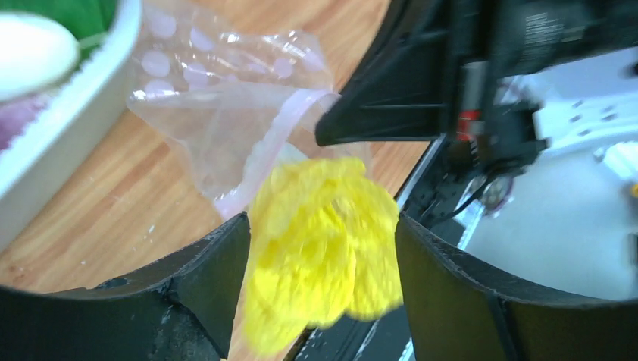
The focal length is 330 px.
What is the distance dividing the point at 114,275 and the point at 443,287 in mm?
367

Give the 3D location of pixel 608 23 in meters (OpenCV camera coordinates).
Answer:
(0.153, -0.083, 0.169)

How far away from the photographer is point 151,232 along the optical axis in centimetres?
36.6

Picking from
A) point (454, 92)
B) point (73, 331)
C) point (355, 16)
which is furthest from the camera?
point (355, 16)

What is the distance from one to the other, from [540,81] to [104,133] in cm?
51.5

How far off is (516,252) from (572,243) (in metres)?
0.134

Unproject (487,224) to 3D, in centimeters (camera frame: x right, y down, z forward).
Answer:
(26.6, 7.0, 50.9)

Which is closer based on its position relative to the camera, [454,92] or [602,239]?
[454,92]

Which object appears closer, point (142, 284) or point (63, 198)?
point (142, 284)

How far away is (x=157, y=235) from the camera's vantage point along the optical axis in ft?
1.205

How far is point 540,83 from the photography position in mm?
395

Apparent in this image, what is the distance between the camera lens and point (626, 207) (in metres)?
0.622

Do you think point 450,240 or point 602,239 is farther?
point 602,239

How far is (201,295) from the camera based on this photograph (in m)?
0.088

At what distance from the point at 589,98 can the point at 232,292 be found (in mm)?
432

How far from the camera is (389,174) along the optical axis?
18.75 inches

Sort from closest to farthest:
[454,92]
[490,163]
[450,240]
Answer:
[454,92] → [490,163] → [450,240]

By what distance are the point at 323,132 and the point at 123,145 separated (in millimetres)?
284

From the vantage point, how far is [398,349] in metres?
0.419

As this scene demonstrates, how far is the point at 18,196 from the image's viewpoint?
272 millimetres

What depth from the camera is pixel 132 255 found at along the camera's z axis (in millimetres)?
356

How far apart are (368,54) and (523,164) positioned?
0.295 metres

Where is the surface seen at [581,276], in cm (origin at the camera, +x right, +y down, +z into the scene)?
(45.1, 16.5, 54.6)
